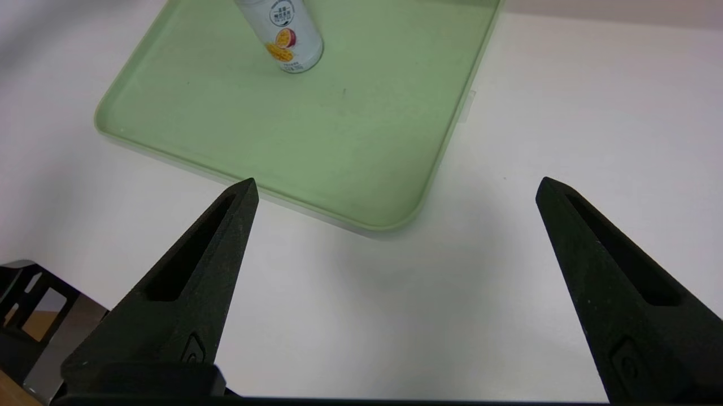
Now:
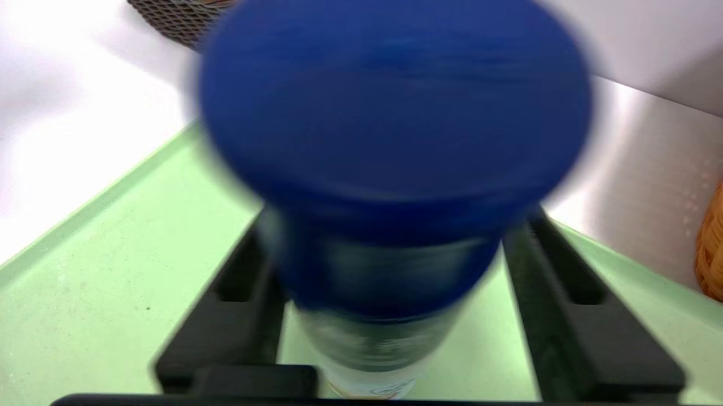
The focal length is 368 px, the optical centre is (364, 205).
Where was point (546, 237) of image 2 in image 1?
out of view
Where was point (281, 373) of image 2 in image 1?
on the gripper
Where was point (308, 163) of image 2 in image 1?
out of view
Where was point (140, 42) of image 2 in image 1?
out of view
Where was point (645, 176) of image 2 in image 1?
out of view
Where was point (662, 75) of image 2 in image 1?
out of view
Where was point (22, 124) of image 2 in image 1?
[76, 37]
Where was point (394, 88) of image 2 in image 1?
out of view
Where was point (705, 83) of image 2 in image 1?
out of view
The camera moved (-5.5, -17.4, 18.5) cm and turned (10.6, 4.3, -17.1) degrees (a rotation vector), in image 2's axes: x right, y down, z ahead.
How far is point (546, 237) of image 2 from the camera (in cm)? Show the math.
In image 1: out of view, so can't triangulate
Estimated depth ≈ 9.5 cm
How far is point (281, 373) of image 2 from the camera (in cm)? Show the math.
In image 1: it moves with the camera, so can't triangulate
Estimated depth ≈ 6.3 cm
